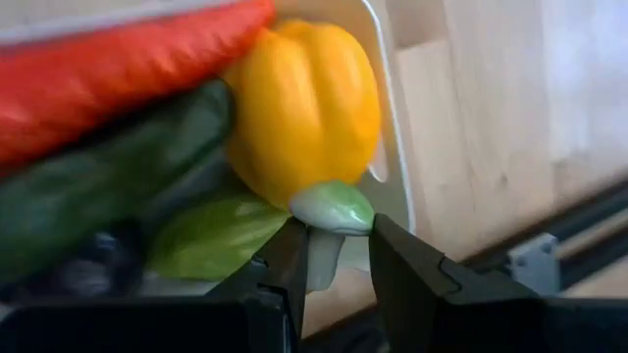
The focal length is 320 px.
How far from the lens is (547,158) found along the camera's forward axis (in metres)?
0.296

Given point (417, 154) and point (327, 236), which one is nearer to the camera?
point (327, 236)

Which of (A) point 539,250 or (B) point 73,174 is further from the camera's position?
(A) point 539,250

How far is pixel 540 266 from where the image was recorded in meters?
0.284

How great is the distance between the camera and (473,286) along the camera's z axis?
6.1 cm

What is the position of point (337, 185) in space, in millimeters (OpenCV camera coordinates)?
(8, 3, 108)

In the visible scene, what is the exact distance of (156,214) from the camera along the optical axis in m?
0.176

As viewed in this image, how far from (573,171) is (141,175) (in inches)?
14.67

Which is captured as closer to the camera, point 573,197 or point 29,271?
point 29,271

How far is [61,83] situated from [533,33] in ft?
1.080

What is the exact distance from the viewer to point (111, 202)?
11.1 cm

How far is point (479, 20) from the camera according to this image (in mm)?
250

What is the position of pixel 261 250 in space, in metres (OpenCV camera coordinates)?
(-0.013, 0.018, 0.077)

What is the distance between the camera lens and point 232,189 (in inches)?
6.91

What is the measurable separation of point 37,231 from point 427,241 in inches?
9.98

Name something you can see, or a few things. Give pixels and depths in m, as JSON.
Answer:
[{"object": "yellow pepper", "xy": [306, 98], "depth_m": 0.130}, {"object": "small green vegetable", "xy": [334, 207], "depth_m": 0.102}]

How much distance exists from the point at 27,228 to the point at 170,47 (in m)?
0.077

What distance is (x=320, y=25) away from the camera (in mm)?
137
